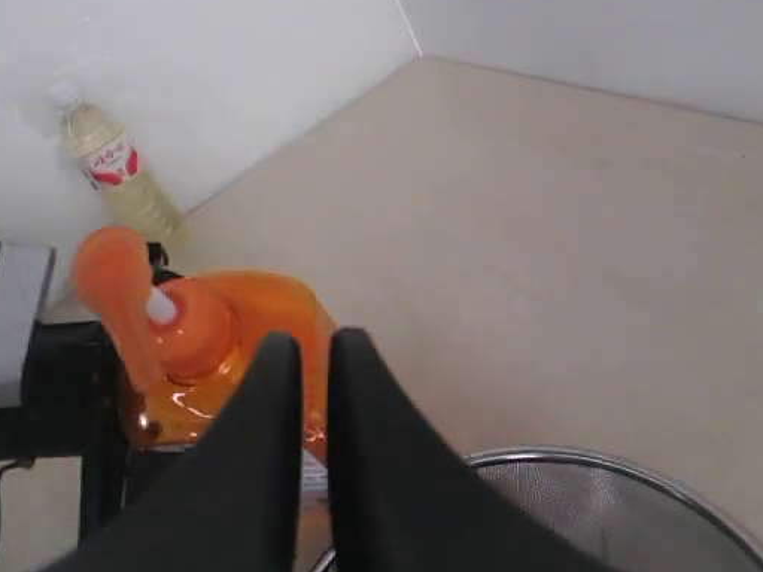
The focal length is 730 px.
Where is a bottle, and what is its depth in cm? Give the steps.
Pixel: (99, 143)
Edges: (53, 82), (169, 238)
Size in pixels = sqrt((169 - 53)^2 + (238 - 82)^2) = 194 px
Physical size: about 21.3 cm
Distance from the camera = focal length * physical size / size in pixels = 730 * 21.3 / 194 = 80.1 cm
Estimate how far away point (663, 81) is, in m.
0.641
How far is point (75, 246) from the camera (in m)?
0.856
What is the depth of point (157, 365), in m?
0.274
